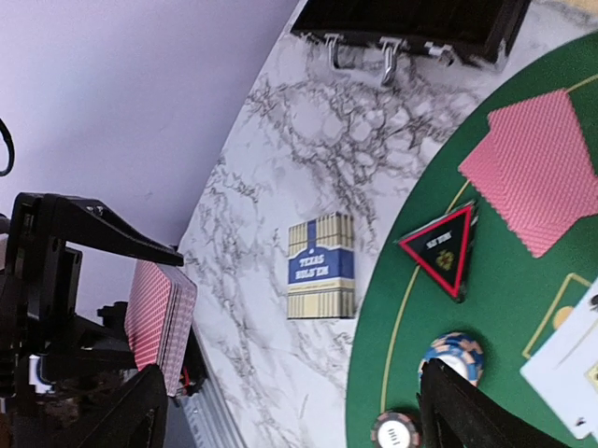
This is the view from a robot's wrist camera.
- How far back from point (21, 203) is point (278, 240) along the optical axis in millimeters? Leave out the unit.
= 233
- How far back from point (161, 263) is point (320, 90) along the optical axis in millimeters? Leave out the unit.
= 191
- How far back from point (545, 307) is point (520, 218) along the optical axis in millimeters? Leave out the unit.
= 24
